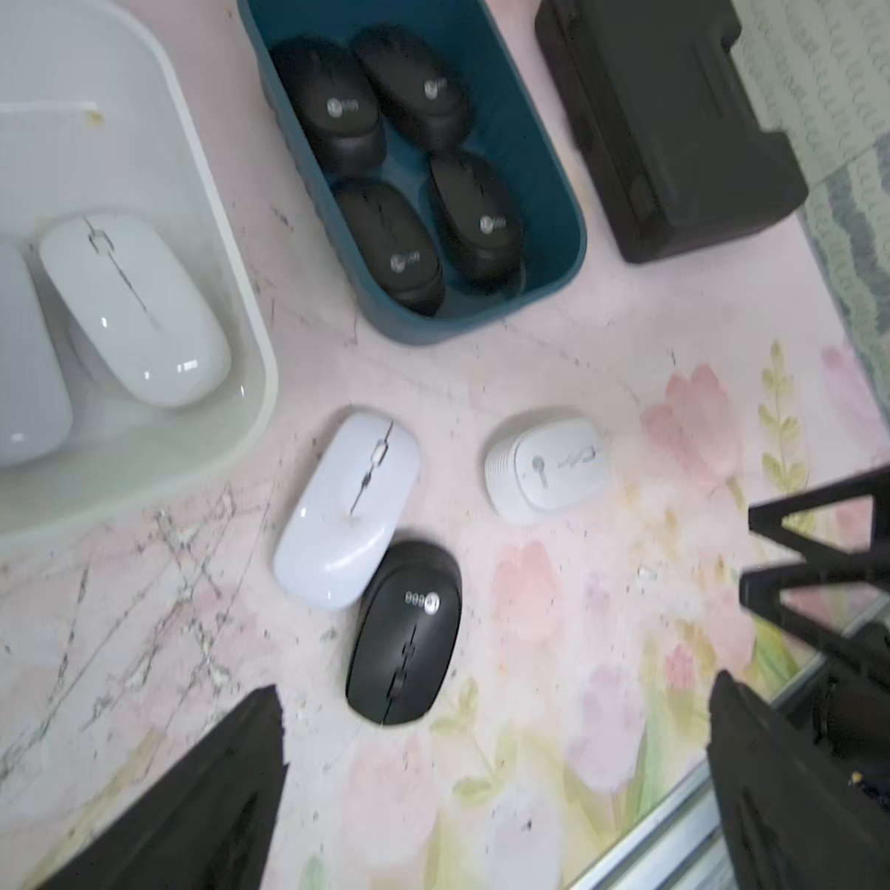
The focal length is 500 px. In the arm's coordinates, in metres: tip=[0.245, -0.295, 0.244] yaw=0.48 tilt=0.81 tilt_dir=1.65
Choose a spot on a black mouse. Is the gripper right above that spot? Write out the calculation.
Black mouse: at (412, 601)
Spot straight below the gripper: (356, 625)
Offset right in the image ≈ 0.029 m
Offset up in the image ≈ 0.012 m
Image right, in the arm's axes = (cos(yaw), sin(yaw)) = (cos(0.48), sin(0.48)) = (0.887, 0.462)
Image up, in the arm's axes = (-sin(yaw), cos(yaw)) = (-0.462, 0.887)
Move = offset right × image right + offset up × image up = 0.029 × (0.887, 0.462) + 0.012 × (-0.462, 0.887) = (0.020, 0.024) m
Target = tip + move = (0.245, -0.295) + (0.020, 0.024) = (0.265, -0.271) m
Distance to move = √(0.020² + 0.024²) = 0.031 m
Lined up (within 0.02 m)? 0.031 ≥ 0.02, so no
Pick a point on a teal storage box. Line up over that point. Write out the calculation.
Teal storage box: at (457, 29)
Spot straight below the gripper: (356, 625)
Offset right in the image ≈ 0.042 m
Offset up in the image ≈ 0.391 m
Image right, in the arm's axes = (cos(yaw), sin(yaw)) = (cos(0.48), sin(0.48)) = (0.887, 0.462)
Image up, in the arm's axes = (-sin(yaw), cos(yaw)) = (-0.462, 0.887)
Move = offset right × image right + offset up × image up = 0.042 × (0.887, 0.462) + 0.391 × (-0.462, 0.887) = (-0.143, 0.366) m
Target = tip + move = (0.245, -0.295) + (-0.143, 0.366) = (0.102, 0.071) m
Distance to move = √((-0.143)² + 0.366²) = 0.393 m
Lined up to begin with (within 0.02 m)? 0.393 ≥ 0.02, so no
